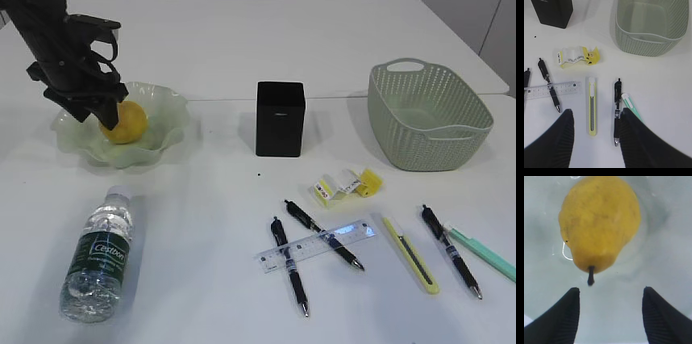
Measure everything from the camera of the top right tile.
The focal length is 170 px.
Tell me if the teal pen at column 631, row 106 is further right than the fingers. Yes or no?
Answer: Yes
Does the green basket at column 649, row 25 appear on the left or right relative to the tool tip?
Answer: right
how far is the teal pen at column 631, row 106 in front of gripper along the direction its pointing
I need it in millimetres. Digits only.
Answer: 205
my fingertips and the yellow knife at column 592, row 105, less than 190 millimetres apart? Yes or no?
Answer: No
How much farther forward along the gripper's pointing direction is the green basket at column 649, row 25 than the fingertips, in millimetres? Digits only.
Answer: 384
